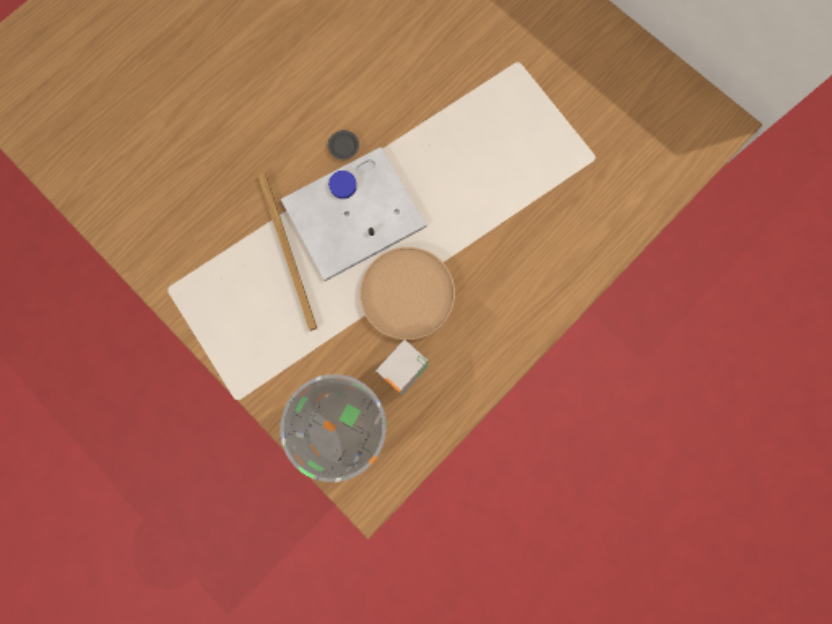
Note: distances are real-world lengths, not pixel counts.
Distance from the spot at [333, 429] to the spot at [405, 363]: 7 inches
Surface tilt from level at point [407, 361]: 0 deg
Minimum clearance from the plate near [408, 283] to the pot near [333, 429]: 3 inches
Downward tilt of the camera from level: 80 deg
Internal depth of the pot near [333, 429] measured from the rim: 5 inches
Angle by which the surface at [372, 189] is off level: 0 deg
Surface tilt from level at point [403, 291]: 0 deg
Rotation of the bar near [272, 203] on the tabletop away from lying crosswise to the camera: 70 deg
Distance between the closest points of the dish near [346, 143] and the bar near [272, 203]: 4 inches
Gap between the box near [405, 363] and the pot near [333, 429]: 1 inch
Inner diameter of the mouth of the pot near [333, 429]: 5 inches
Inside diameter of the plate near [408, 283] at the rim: 6 inches
